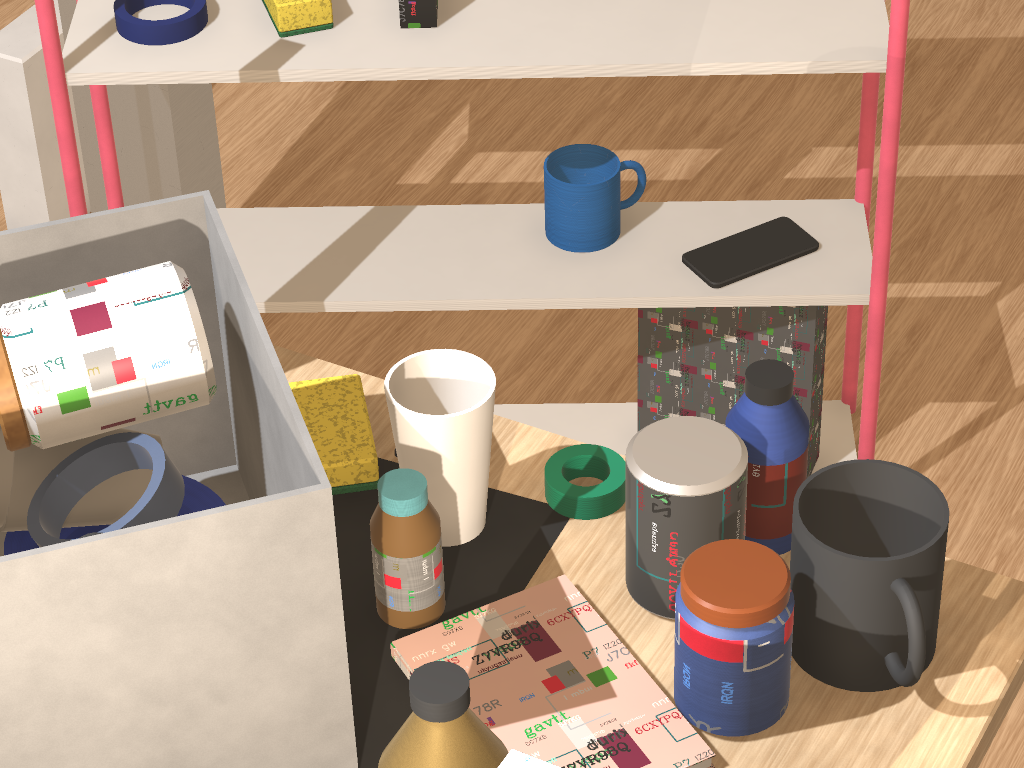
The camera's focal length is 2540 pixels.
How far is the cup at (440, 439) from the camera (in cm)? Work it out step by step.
Real span: about 11.0 cm
Edge pixels: (440, 349), (440, 522)
Span in pixels = 522 - 349 = 173 px
Distance from the camera = focal length * real span / span in pixels = 2540 * 11.0 / 173 = 161.5 cm
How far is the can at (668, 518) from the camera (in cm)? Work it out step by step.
Real span: about 7.3 cm
Edge pixels: (625, 518), (745, 518)
Span in pixels = 745 - 625 = 120 px
Distance from the camera = focal length * real span / span in pixels = 2540 * 7.3 / 120 = 154.5 cm
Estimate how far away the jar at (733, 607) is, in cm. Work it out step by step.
Real span: about 11.6 cm
Edge pixels: (732, 735), (735, 539)
Span in pixels = sqrt((735 - 732)^2 + (735 - 539)^2) = 196 px
Distance from the camera = focal length * real span / span in pixels = 2540 * 11.6 / 196 = 150.3 cm
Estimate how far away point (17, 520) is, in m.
1.545
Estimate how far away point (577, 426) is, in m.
3.142
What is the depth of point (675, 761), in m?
1.464
